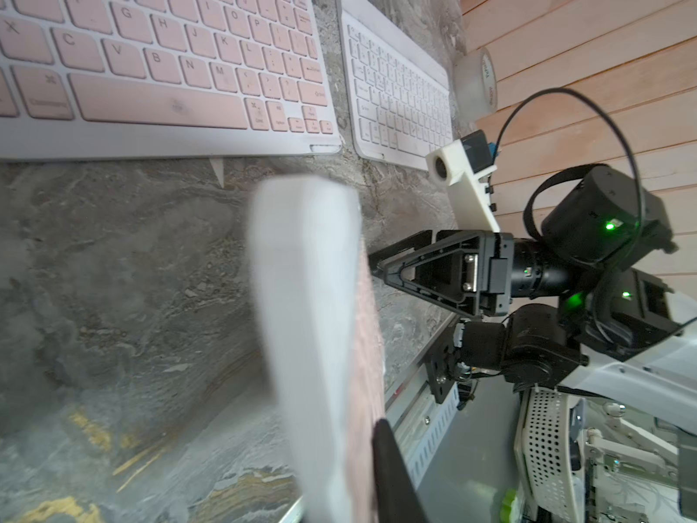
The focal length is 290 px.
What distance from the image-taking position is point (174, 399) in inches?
6.19

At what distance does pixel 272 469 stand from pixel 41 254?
16.7 cm

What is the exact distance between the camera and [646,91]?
456mm

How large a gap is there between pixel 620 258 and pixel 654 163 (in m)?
0.434

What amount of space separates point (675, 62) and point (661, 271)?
1.071ft

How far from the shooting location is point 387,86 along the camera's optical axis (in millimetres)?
322

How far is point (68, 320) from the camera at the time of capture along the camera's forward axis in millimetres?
131

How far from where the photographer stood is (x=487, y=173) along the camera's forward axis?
0.248 m

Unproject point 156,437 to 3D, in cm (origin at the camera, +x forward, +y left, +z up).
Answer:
(15.0, 9.5, -8.2)

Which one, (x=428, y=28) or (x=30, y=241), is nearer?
(x=30, y=241)

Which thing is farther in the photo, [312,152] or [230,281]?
[312,152]

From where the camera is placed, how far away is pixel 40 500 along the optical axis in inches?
4.79

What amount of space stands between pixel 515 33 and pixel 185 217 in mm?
661

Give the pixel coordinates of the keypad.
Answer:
[303, 294]

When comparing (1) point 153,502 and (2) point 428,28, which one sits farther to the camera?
(2) point 428,28

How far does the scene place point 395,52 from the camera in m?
0.341

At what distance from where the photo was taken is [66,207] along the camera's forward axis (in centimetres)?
13.4

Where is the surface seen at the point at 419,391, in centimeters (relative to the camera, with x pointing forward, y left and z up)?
(33.8, -8.4, -14.3)
